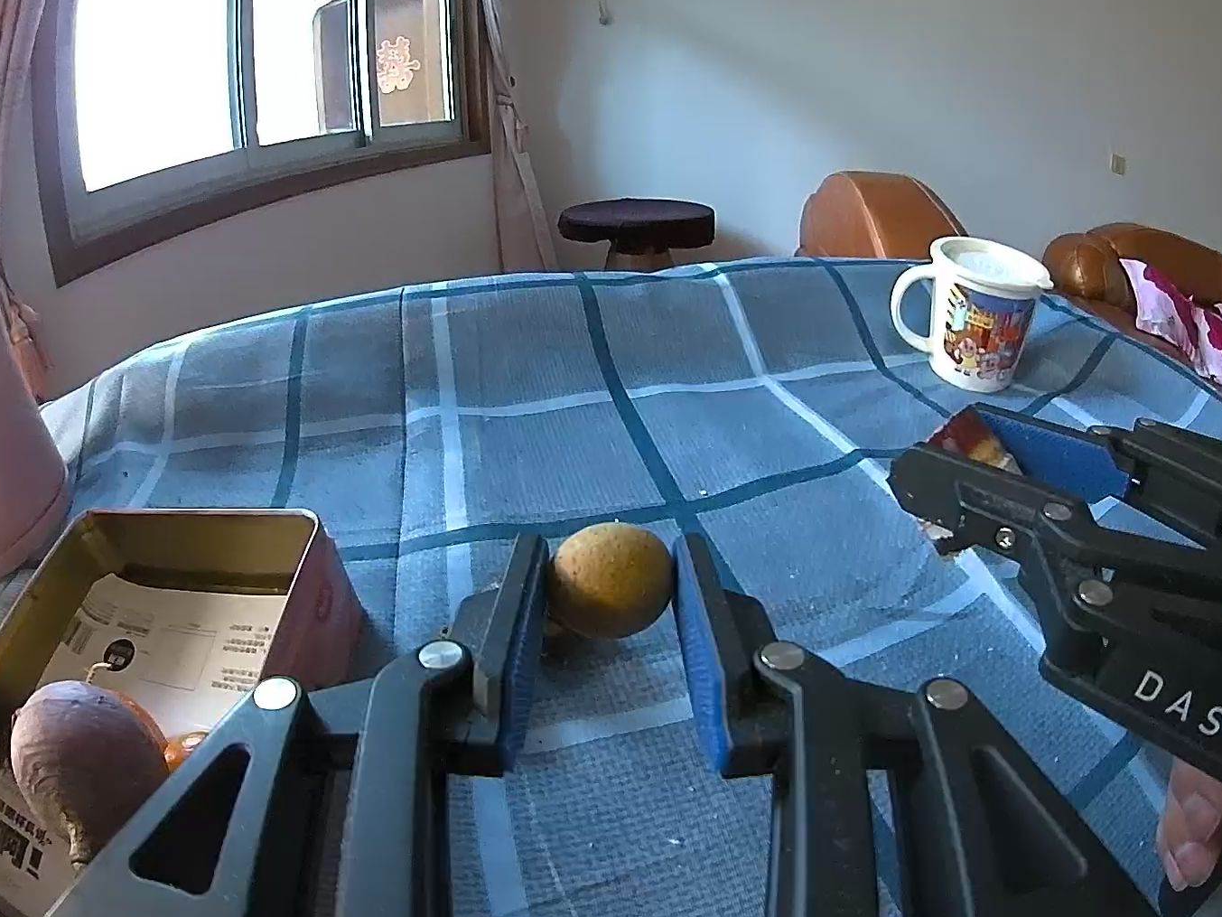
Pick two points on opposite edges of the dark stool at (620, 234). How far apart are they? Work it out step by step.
Physical span: about 59.6 cm
Edge pixels: (560, 234), (714, 234)
Span in pixels = 714 - 560 = 154 px
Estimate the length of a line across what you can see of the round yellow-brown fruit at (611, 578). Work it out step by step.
Physical span: about 2.5 cm
Edge pixels: (611, 522), (611, 640)
Span in pixels = 640 - 522 = 118 px
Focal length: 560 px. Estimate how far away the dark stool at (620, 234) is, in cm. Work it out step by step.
Depth = focal length * physical span / span in pixels = 560 * 59.6 / 154 = 216.7 cm
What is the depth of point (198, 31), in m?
0.85
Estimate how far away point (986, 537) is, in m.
0.10
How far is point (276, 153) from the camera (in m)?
1.21
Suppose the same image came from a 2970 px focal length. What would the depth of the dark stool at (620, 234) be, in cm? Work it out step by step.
Depth = focal length * physical span / span in pixels = 2970 * 59.6 / 154 = 1149.4 cm
